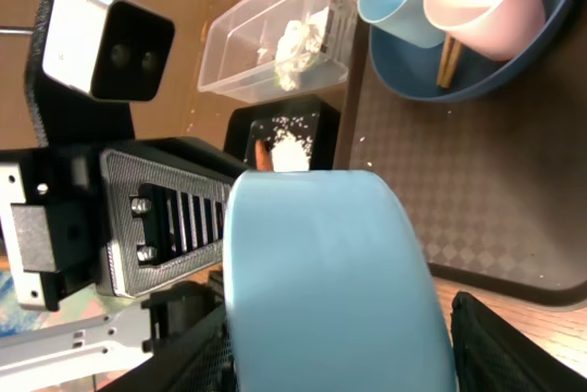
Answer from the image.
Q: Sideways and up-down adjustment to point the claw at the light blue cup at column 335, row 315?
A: 0.1 cm left, 1.6 cm up
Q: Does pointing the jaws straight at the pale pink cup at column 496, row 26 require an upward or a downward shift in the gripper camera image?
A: up
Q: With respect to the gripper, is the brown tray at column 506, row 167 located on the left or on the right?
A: right
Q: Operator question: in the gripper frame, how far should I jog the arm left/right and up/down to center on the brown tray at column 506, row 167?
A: 14.0 cm right, 3.3 cm down
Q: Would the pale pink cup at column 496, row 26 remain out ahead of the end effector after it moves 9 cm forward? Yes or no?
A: yes
